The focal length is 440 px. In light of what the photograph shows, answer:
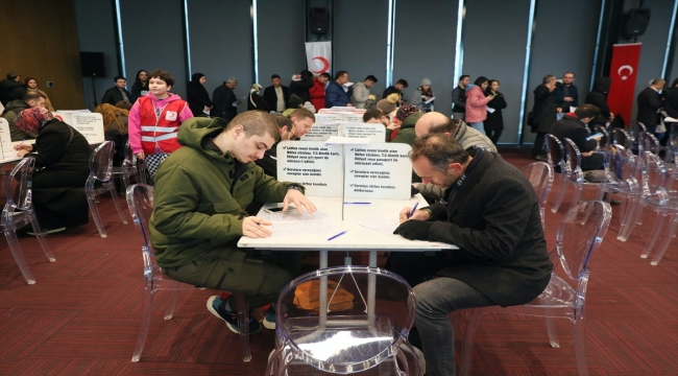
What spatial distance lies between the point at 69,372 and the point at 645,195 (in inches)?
158

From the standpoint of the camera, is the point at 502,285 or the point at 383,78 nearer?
the point at 502,285

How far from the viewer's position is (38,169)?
3.54 meters

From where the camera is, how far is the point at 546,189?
2.83 meters

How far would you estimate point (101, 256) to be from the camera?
3.25 m

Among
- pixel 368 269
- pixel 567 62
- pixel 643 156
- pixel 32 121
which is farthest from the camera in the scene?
pixel 567 62

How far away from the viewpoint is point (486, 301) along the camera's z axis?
5.38 feet

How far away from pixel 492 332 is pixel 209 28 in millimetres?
8263

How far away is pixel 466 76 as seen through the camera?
790cm

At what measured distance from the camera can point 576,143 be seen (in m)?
4.41

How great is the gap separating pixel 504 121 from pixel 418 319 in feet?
26.8

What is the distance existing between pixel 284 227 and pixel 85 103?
901cm

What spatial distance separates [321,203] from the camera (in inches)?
86.5

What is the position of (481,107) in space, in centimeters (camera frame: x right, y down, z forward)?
(247, -140, 766)

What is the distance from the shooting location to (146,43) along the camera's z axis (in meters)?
8.81

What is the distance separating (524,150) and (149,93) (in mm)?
7117

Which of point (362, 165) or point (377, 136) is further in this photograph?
point (377, 136)

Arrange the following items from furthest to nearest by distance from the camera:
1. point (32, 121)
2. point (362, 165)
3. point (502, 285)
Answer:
point (32, 121), point (362, 165), point (502, 285)

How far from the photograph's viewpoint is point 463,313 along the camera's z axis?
2553 mm

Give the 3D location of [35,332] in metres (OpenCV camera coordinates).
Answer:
(-1.53, 0.73, 2.23)

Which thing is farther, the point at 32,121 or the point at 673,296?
the point at 32,121

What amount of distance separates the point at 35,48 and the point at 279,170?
7641 mm

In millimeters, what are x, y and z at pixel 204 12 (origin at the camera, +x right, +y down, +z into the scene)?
(-2639, -3461, 8688)
